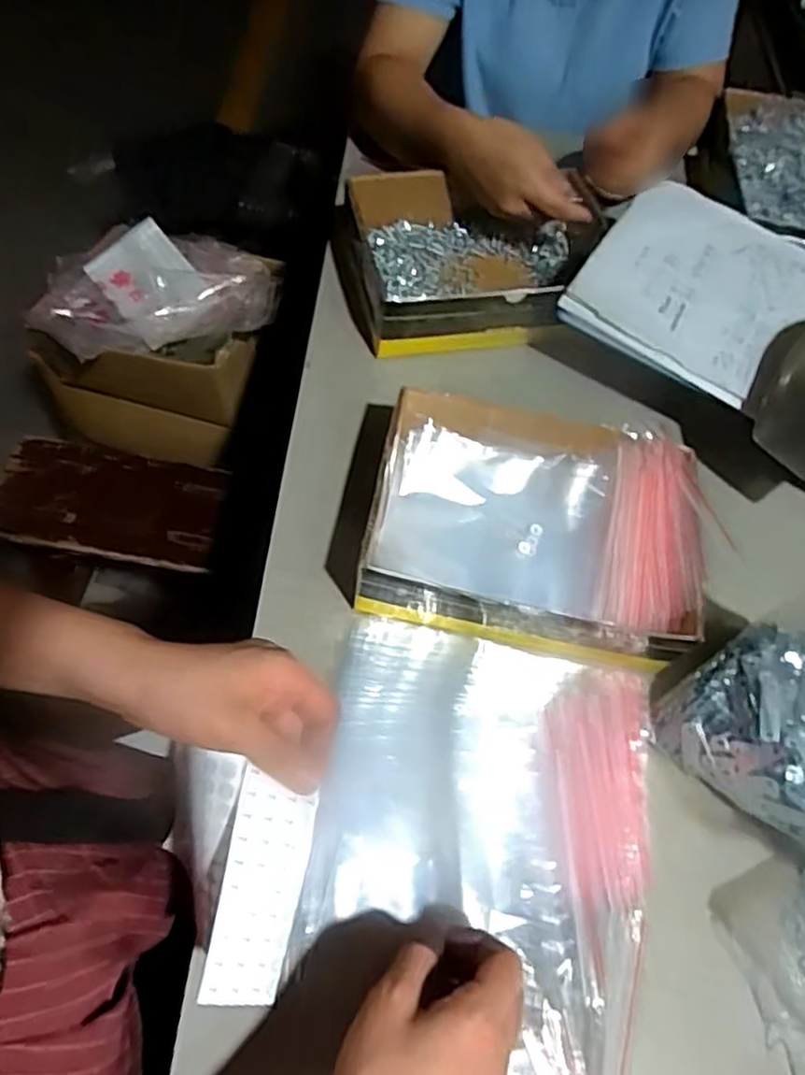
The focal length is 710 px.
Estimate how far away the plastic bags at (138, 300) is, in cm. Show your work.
Edges: (26, 318), (279, 266)
Physical size ≈ 37.1 cm
Size in pixels = √((279 - 26)² + (318 - 266)²) = 258 px
Distance = focal length · physical size / size in pixels = 710 · 37.1 / 258 = 102.1 cm
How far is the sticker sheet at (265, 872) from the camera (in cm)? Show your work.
Edges: (280, 786), (235, 1007)
Physical size ≈ 12.4 cm
Size in pixels = √((280 - 235)² + (1007 - 786)²) = 226 px
Distance = focal length · physical size / size in pixels = 710 · 12.4 / 226 = 39.0 cm
